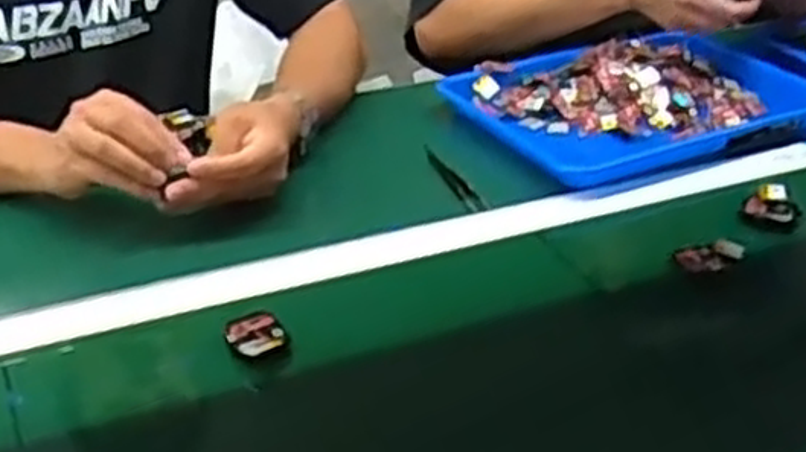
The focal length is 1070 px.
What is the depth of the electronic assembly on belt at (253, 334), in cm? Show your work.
Edge pixels: (227, 346), (283, 326)
Real size ≈ 4.1 cm
Size in the image = √((283 − 227)² + (346 − 326)²) = 59 px
Distance = focal length × real size / size in the image = 1070 × 4.1 / 59 = 74.4 cm
